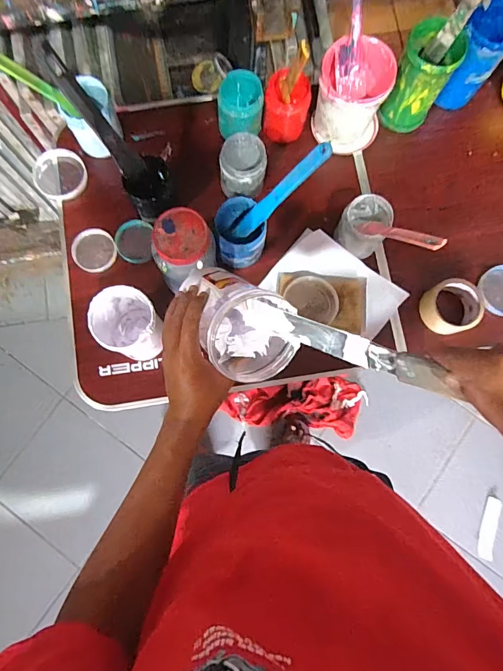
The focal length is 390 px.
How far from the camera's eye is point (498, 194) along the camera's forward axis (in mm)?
788

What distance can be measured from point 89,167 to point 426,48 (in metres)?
0.66

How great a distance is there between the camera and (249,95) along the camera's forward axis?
28.99 inches

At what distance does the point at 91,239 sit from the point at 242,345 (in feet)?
1.49

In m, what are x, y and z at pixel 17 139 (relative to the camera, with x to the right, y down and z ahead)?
(-0.572, -0.477, 0.935)

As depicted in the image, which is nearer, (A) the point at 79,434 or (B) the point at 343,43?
(B) the point at 343,43

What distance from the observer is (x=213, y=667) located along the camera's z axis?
0.684 ft

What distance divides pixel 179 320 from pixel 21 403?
3.880ft

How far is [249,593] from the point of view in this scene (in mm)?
264

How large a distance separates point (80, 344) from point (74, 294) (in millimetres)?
99

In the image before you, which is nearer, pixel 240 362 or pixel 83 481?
pixel 240 362

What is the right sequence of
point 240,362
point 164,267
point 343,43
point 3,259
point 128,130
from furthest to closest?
point 3,259
point 128,130
point 343,43
point 164,267
point 240,362

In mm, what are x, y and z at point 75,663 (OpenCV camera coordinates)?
(-127, 238, 276)

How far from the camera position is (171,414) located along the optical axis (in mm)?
446

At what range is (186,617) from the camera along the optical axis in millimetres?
268

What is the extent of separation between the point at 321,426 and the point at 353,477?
1011 mm

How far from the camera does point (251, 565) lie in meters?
0.28

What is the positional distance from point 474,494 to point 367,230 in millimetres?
1126

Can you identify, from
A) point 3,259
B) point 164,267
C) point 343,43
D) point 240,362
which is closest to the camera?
point 240,362

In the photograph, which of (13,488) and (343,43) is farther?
(13,488)

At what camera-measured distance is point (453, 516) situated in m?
1.35

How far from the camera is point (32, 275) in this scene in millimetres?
1383

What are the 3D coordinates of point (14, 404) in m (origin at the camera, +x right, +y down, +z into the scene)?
(-0.819, 0.239, 1.316)
